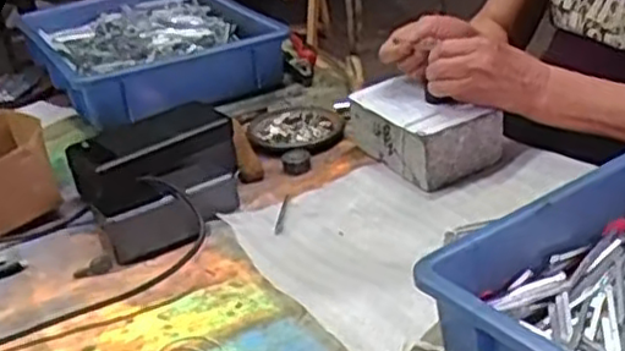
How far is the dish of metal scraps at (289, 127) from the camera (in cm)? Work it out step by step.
Endpoints: (246, 132), (344, 126)
Actual size ≈ 11.7 cm
Size in the image = √((344 - 246)² + (132 - 126)²) = 98 px
Focal length ≈ 800 px
Depth = focal length · actual size / size in the image = 800 · 11.7 / 98 = 95.5 cm
